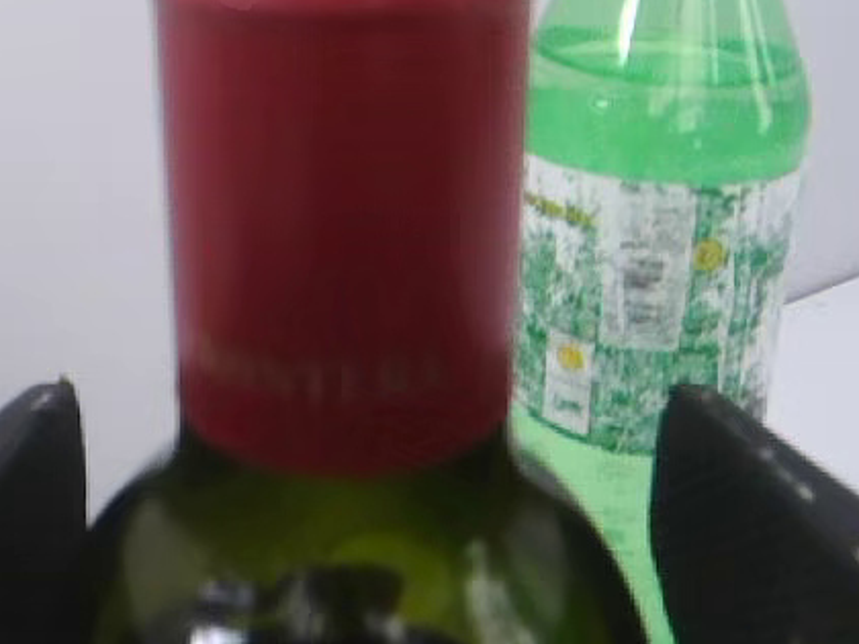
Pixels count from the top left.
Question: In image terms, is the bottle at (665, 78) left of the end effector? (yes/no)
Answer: No.

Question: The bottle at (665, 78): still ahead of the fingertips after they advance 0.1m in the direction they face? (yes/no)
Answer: No.

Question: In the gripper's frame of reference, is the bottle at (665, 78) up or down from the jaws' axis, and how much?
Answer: 0.03m up.

